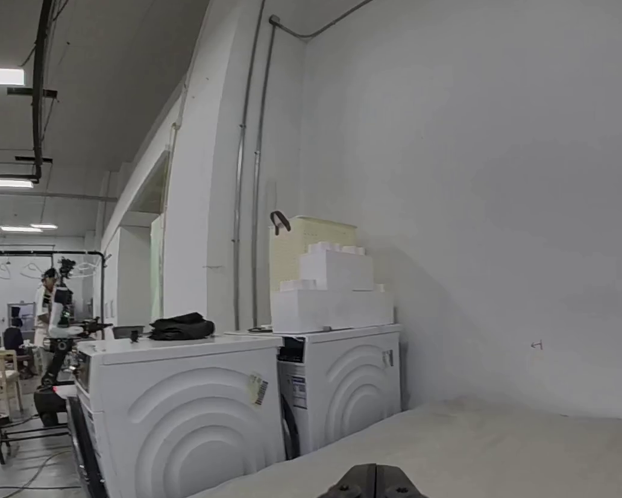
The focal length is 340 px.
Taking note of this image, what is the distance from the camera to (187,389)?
2.607ft

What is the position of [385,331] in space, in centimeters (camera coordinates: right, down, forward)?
(31.3, 34.9, 139.1)

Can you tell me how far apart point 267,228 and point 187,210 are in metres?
0.57

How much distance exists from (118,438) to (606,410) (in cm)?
154.9

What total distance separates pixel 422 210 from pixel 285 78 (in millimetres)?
1577

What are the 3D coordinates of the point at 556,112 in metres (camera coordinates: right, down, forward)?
(0.974, -0.638, 1.128)

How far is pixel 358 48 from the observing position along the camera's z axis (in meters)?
2.14

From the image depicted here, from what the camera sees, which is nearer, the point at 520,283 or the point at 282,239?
the point at 520,283

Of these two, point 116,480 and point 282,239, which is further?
point 282,239

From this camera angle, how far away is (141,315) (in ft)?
14.46

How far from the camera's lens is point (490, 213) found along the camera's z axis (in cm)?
131.9

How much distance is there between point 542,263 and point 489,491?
36.75 inches

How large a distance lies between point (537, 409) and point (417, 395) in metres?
0.58

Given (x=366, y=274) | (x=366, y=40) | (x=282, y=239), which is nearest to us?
(x=366, y=274)

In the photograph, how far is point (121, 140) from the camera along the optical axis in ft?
17.88

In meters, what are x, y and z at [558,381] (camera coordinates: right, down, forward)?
(0.928, 0.473, 0.979)

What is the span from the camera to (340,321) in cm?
126.8

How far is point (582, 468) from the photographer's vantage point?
49.5cm

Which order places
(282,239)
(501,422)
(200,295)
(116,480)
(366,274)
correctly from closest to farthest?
(116,480), (501,422), (366,274), (282,239), (200,295)

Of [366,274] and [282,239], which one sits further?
[282,239]

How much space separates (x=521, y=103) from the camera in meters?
1.26

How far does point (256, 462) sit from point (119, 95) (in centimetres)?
524.3

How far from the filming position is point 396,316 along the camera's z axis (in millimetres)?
1630
